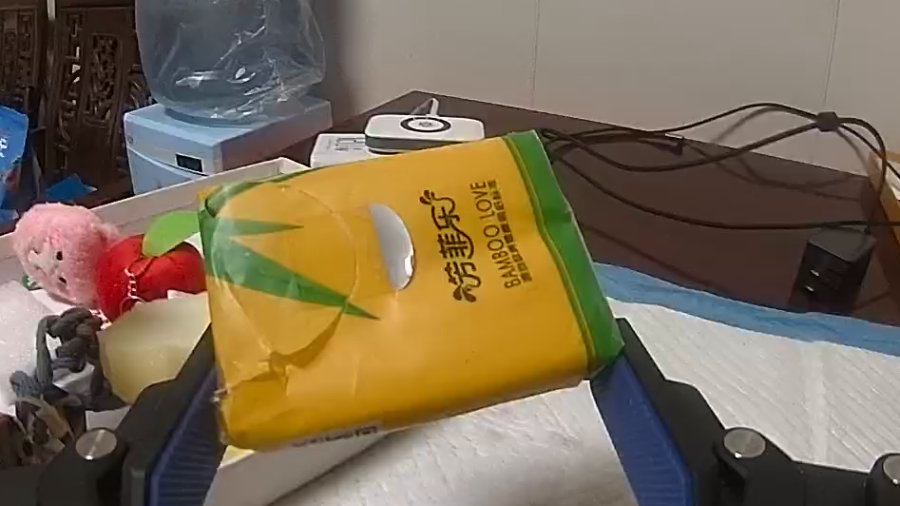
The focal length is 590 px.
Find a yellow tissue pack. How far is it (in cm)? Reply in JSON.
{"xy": [396, 290], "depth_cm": 10.2}
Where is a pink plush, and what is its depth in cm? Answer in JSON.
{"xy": [58, 243], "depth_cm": 29.8}
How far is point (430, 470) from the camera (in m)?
0.230
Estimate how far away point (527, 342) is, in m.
0.098
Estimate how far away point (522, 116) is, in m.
0.749
